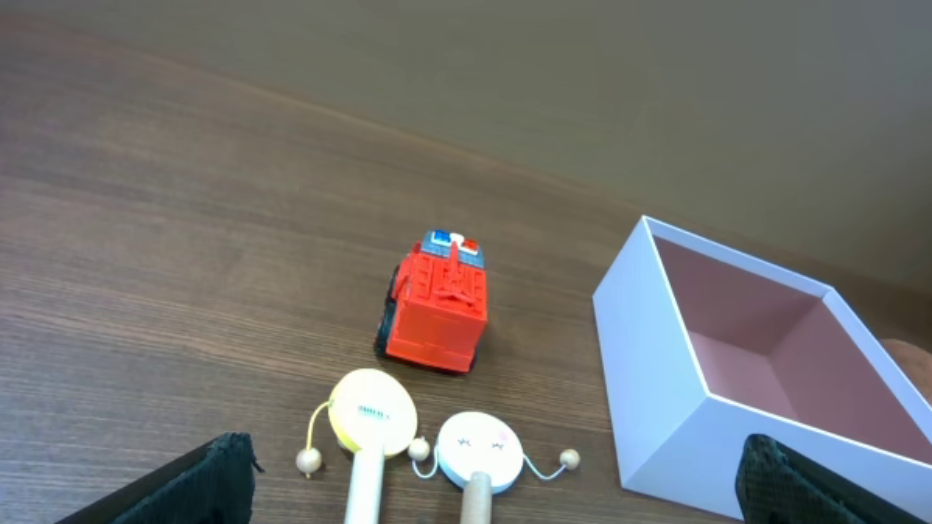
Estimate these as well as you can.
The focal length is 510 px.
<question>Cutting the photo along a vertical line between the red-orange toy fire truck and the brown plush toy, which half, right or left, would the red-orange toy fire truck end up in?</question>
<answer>Left.</answer>
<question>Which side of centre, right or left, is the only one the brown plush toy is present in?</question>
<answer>Right.</answer>
